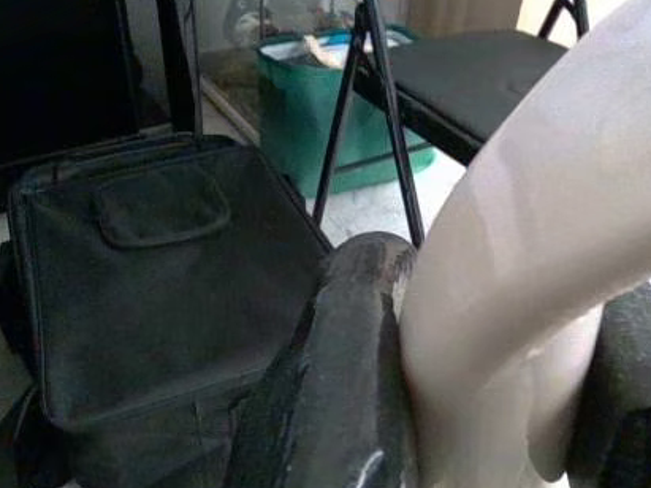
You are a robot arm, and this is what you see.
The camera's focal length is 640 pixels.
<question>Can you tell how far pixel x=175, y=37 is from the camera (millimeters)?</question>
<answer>976 mm.</answer>
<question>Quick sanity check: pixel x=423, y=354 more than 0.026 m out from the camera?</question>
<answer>Yes</answer>
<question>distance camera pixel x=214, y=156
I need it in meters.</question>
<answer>The depth is 0.988 m.</answer>
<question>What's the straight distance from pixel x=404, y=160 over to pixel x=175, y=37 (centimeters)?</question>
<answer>It's about 40.2 cm.</answer>
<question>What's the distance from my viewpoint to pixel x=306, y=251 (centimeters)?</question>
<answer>Approximately 82.8 cm.</answer>
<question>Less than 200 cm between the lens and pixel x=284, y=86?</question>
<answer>Yes</answer>
